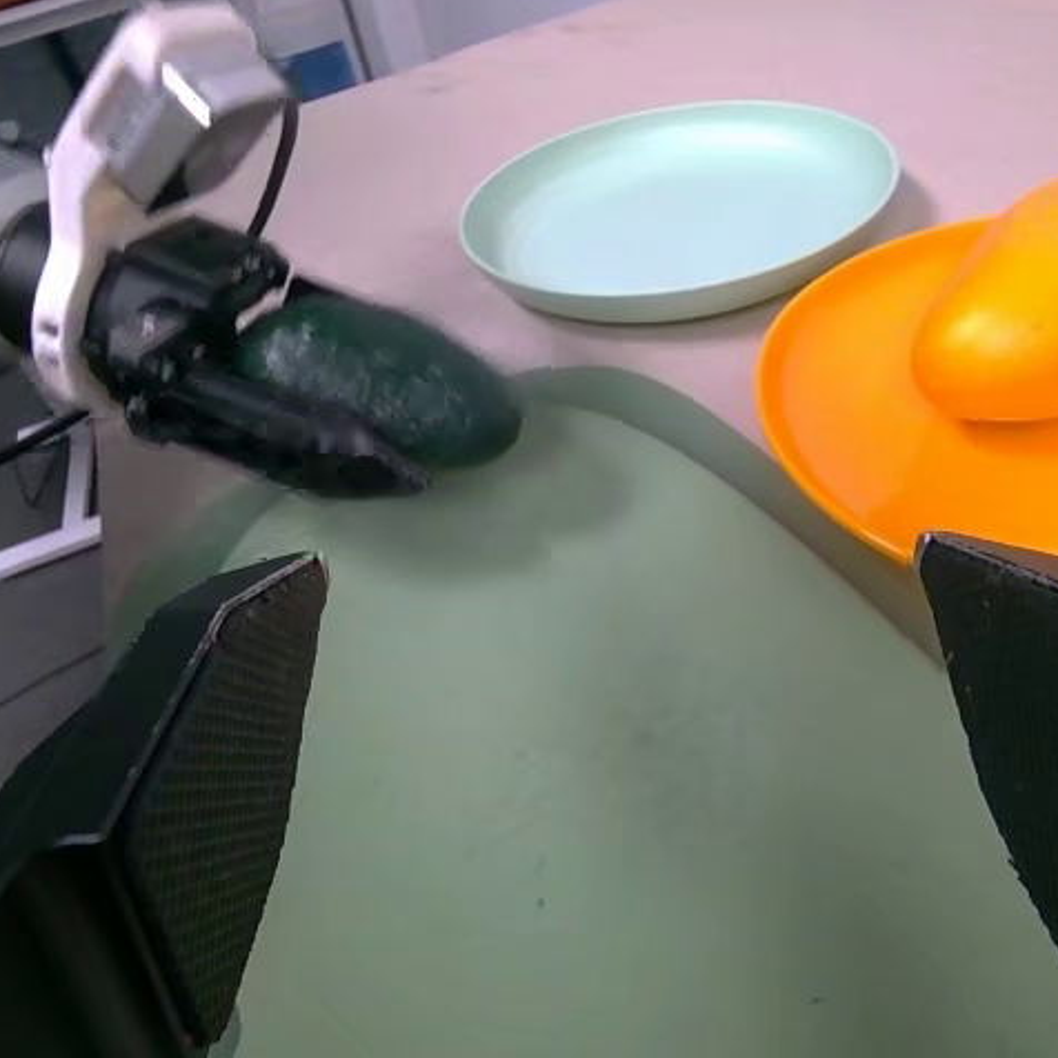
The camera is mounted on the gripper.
Q: If the robot grabbed at the view's centre and missed the avocado, which way should the next attempt move, left or right?
A: Left
Q: Which thirds line could the avocado reach without crossing the centre of the frame: right or left?
A: Left
